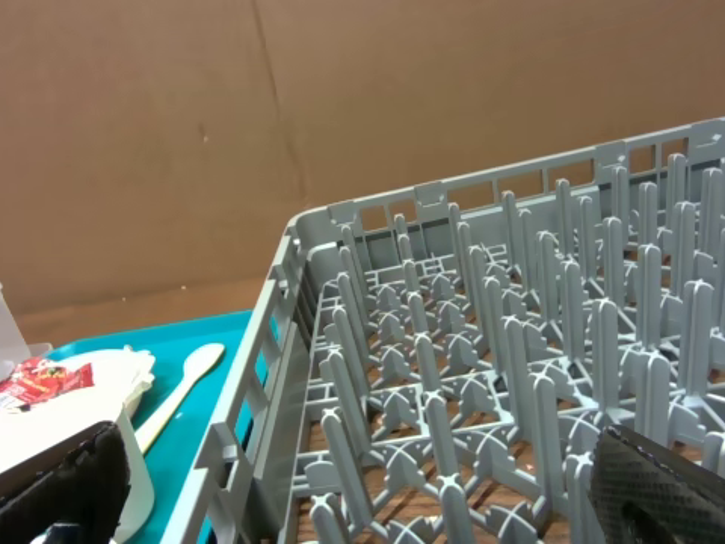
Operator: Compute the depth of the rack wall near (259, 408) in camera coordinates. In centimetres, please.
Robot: 29 cm
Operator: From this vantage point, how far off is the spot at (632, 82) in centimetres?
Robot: 52 cm
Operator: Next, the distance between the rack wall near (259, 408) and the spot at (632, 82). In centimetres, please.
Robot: 51 cm
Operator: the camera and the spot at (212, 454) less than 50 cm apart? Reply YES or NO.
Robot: YES
